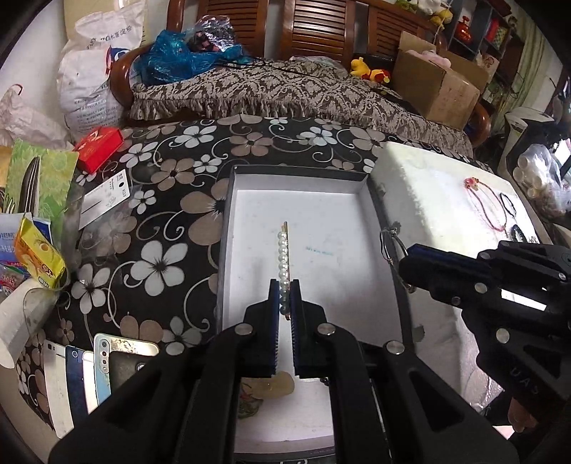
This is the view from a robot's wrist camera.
[request] Out of the spot at (170, 72) and the spot at (366, 256), which one is the farther away?
[reply] spot at (170, 72)
[request] Which is closer to the camera if you compare the spot at (112, 271) and the spot at (455, 233)?
[reply] spot at (455, 233)
[request] Distance of the spot at (258, 294) from the lens, in centimetres? Roughly is fine. Number only.
[reply] 21
[request] Kindly provide the distance between the spot at (397, 326) and the spot at (366, 256). (Unit: centimetres) Roughly is fine. Number only.
[reply] 9
[request] the spot at (397, 326) further from lens than the spot at (381, 207)
Return a boolean.
[reply] false
